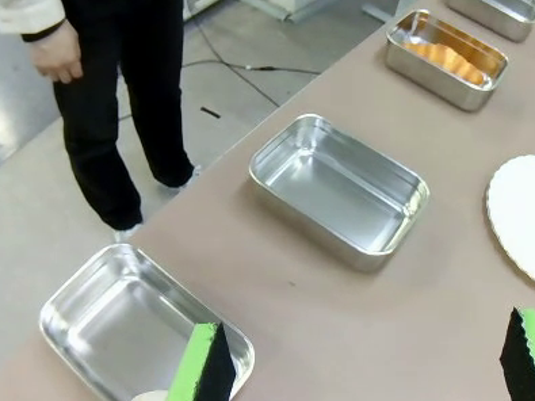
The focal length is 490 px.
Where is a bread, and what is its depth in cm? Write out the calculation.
Position in the image: (446, 57)
Edges: (420, 43), (484, 80)
Apparent size = √((484 − 420)² + (80 − 43)²) = 74 px
Actual size ≈ 11.6 cm
Distance = focal length × actual size / apparent size = 490 × 11.6 / 74 = 76.8 cm
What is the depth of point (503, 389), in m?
0.48
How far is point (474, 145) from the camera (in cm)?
68.0
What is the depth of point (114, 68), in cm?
95.4
